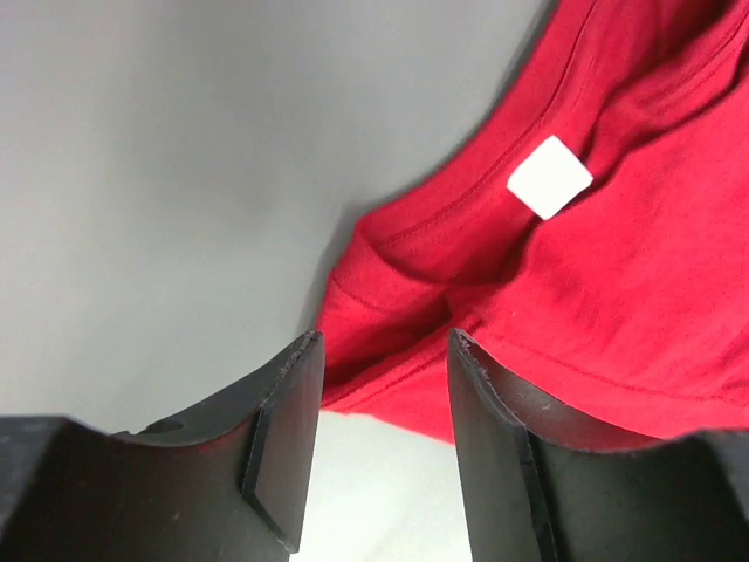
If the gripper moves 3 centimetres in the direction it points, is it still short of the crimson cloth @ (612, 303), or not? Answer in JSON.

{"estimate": true}

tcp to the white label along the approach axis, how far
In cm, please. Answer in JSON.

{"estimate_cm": 7.4}

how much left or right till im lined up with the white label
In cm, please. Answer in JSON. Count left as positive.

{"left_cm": -6.9}

